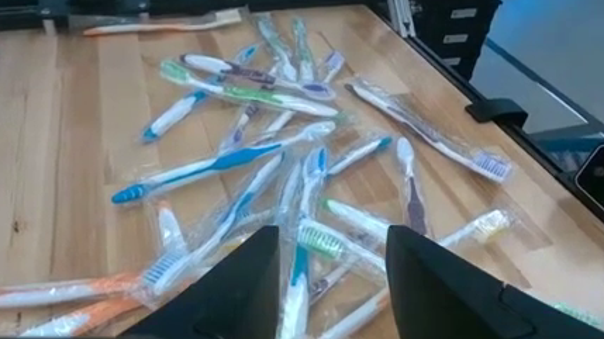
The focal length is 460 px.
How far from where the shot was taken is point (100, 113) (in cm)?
41.5

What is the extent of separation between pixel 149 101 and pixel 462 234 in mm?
303

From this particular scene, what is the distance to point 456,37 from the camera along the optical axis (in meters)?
0.74

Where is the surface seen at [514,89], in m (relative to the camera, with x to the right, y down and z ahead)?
(1.057, -0.400, 2.263)

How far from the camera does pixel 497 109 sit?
45.5cm

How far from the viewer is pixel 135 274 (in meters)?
0.28

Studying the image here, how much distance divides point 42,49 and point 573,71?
8.626 ft

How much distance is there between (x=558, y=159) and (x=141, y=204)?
36.0cm

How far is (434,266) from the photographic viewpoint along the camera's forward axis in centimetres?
8.2

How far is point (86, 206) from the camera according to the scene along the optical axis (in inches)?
12.98

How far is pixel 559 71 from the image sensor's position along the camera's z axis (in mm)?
2414

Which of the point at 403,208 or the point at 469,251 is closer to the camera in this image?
the point at 469,251

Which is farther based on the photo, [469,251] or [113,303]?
[469,251]

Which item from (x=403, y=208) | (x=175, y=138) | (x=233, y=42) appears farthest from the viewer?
(x=233, y=42)

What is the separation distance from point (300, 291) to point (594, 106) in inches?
94.18

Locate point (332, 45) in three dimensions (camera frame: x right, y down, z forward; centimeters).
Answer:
(3.7, -15.0, 55.0)

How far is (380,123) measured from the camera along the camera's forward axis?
43.4cm

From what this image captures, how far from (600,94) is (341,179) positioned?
7.888ft

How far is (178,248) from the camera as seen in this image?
0.29 metres

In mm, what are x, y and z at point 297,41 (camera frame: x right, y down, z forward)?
(-5, -148, 527)

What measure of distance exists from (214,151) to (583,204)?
308mm

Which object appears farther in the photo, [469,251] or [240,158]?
[240,158]

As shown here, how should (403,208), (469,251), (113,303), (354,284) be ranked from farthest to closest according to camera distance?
1. (403,208)
2. (469,251)
3. (354,284)
4. (113,303)
